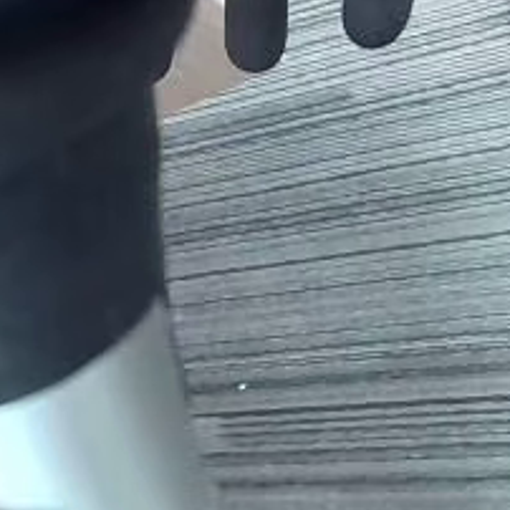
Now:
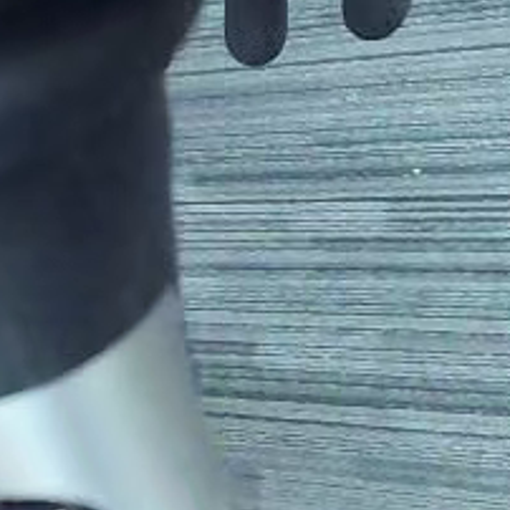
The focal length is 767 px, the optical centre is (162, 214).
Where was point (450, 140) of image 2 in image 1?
[267, 355]
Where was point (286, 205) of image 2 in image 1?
hidden
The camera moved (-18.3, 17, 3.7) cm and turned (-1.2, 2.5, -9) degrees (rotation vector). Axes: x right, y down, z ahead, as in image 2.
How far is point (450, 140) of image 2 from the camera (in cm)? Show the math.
Match in image 1: (267, 355)
Lens distortion: small
Corrected for the turn = (267, 355) rotated by (1.2, -2.5, 9) degrees = (211, 350)
Disparity in x = 211 − 450 = -239 px
Pixels from centre = 211 − 162 = 49 px
Depth = (focal length × move right − pixels from centre × move ahead) ÷ disparity = (767 × (-18.3) − 49 × 3.7) ÷ (-239) = (-14036.1 − 181.3) ÷ (-239) = -14217.4 ÷ (-239) = 59.5 cm
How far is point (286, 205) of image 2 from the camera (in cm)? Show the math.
Match in image 1: hidden, so can't triangulate
Depth by eye ≈ 63.6 cm
